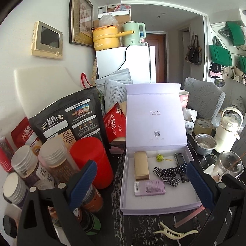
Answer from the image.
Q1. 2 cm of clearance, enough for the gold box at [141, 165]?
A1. nope

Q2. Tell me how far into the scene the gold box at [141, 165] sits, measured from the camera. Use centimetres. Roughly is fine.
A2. 36 cm

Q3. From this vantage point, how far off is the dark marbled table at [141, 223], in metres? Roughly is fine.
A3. 0.23 m

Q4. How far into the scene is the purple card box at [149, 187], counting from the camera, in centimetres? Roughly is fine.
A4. 31 cm

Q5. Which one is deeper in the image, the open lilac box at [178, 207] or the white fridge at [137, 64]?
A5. the white fridge

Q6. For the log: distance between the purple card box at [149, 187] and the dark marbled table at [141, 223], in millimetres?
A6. 113 mm

